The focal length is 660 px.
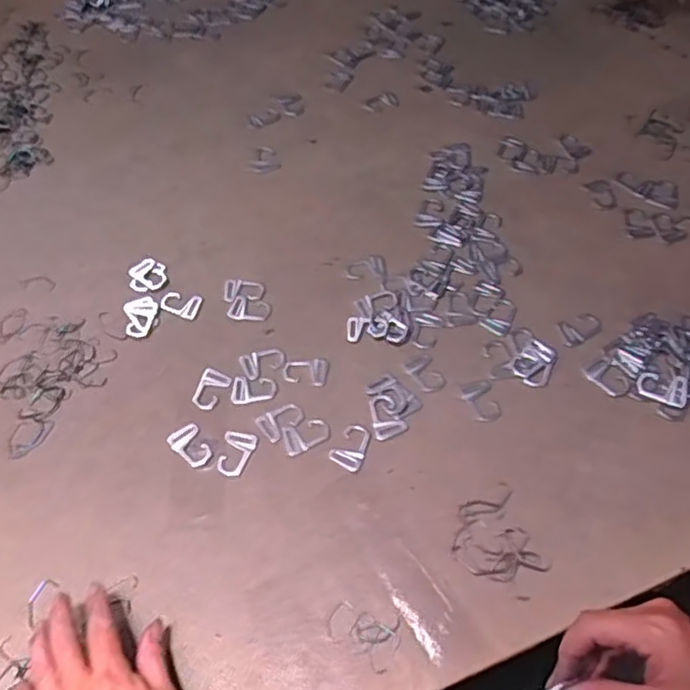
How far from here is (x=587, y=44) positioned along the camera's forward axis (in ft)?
3.038

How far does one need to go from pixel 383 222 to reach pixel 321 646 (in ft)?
1.452

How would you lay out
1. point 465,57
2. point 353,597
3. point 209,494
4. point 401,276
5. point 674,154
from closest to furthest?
point 353,597 → point 209,494 → point 401,276 → point 674,154 → point 465,57

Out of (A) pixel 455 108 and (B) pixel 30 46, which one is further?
(B) pixel 30 46

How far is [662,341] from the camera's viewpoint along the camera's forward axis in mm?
642

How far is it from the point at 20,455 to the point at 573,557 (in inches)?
19.47

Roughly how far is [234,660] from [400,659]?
0.127m

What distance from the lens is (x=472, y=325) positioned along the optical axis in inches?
26.19

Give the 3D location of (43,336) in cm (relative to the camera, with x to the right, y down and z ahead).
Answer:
(-31.0, -0.9, 68.1)

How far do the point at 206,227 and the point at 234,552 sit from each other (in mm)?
373

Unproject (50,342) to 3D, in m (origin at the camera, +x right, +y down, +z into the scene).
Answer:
(-0.301, -0.002, 0.677)

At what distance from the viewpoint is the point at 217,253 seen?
2.416ft

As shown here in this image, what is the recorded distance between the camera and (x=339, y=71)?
90.3cm

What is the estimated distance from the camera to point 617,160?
2.609 feet

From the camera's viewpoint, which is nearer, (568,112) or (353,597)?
(353,597)

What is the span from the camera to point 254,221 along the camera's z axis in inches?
29.88

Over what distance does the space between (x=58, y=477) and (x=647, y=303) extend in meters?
0.589

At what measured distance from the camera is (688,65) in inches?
36.45

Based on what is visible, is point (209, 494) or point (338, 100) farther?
point (338, 100)

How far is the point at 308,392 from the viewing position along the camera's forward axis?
63.2 centimetres

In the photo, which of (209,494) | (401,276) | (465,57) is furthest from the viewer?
(465,57)

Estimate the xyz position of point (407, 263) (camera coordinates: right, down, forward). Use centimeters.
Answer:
(6.7, -8.7, 70.8)

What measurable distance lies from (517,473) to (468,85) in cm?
55.0
